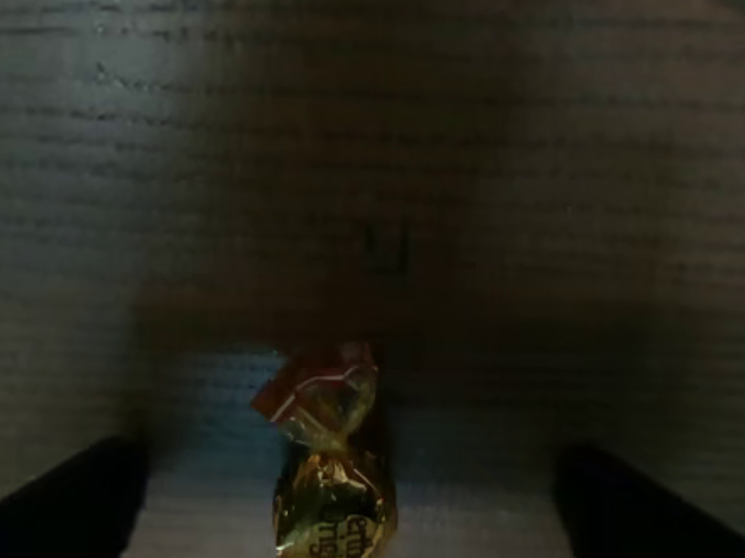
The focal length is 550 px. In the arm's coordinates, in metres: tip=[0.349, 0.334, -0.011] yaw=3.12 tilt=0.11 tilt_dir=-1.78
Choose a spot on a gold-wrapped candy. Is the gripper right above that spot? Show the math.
Gold-wrapped candy: pixel (328, 476)
Spot straight below the gripper: (356, 441)
Error right in the picture ≈ -0.005 m
Error up in the picture ≈ 0.008 m, after correcting for the viewing angle (in raw pixels, the point is below the landing spot)
Picture right, in the arm's axes = (cos(yaw), sin(yaw)) = (cos(3.12), sin(3.12)) = (-1.000, 0.022)
Picture up, in the arm's axes = (-sin(yaw), cos(yaw)) = (-0.022, -1.000)
Move = error right × picture right + error up × picture up = -0.005 × (-1.000, 0.022) + 0.008 × (-0.022, -1.000) = (0.005, -0.008) m
Goal = tip + move = (0.349, 0.334) + (0.005, -0.008) = (0.354, 0.326) m
Length of the move = √(0.005² + (-0.008)²) = 0.009 m
Lined up (within 0.02 m)? 0.009 < 0.02, so yes
